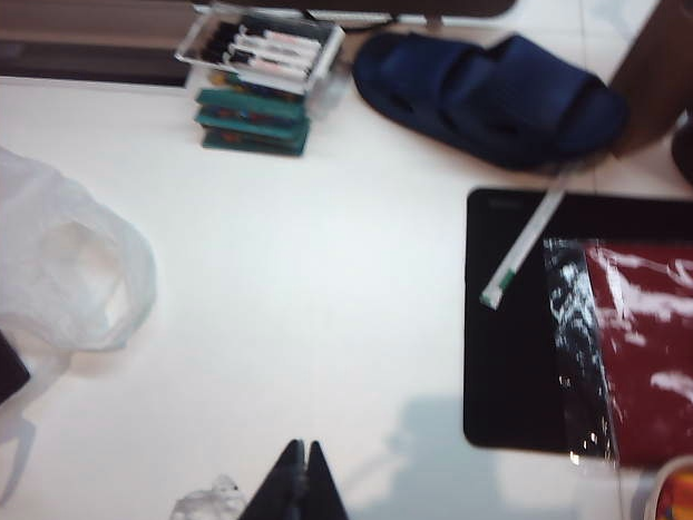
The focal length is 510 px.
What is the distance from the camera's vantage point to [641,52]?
0.505 metres

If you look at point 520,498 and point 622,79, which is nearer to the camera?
point 520,498

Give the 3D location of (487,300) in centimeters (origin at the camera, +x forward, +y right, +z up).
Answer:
(52.0, 14.5, -4.1)

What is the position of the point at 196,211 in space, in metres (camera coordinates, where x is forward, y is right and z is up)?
(0.594, -0.175, 0.057)

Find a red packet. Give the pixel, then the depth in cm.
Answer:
[646, 349], 48.8 cm

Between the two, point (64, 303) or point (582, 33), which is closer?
point (64, 303)

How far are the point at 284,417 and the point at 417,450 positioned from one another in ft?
0.421

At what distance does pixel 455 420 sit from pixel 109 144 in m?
0.525

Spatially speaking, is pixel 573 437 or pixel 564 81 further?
pixel 564 81

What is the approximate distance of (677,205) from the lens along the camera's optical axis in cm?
55.6

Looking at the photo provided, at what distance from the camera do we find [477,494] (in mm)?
450

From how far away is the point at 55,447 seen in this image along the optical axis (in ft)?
1.604

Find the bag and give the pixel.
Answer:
[55, 258]

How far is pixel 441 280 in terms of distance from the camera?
538 mm

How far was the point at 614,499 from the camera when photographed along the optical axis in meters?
0.442

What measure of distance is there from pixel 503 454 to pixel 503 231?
9.08 inches

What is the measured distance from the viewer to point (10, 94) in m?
0.690

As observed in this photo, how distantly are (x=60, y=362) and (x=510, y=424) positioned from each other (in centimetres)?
45.0

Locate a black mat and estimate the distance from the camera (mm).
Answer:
(513, 325), 509 mm

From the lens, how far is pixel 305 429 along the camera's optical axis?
0.482 meters
